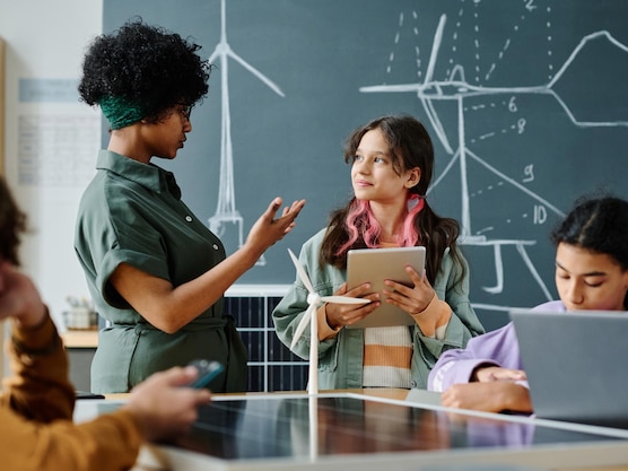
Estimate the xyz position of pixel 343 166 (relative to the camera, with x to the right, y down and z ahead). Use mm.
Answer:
(118, -271, 3697)

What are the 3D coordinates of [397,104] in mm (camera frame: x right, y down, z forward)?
(331, -523, 3750)

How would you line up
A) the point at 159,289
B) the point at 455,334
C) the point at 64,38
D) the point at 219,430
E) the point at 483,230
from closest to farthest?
the point at 219,430 < the point at 159,289 < the point at 455,334 < the point at 483,230 < the point at 64,38

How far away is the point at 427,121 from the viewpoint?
12.3 feet

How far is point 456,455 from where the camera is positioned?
101 cm

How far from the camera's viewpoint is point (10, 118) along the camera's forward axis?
4674mm

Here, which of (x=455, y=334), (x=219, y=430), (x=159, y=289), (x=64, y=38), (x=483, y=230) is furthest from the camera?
(x=64, y=38)

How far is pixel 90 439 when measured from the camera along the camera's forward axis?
3.13 ft

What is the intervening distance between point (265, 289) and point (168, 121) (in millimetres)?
1526

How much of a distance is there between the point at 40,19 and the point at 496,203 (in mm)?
2484

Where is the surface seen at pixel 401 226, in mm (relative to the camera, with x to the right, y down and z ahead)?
(245, -25, 2627)

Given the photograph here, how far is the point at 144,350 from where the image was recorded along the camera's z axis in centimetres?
198

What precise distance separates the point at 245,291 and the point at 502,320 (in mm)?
1016

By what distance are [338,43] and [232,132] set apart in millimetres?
555

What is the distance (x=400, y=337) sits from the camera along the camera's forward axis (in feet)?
7.98

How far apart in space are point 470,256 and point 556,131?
0.62 metres

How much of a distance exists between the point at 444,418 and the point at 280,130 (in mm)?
2495

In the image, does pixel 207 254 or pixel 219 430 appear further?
pixel 207 254

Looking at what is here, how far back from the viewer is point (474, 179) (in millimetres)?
3733

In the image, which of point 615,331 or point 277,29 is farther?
point 277,29

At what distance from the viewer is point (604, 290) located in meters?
1.74

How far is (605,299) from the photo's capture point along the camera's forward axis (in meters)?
1.74
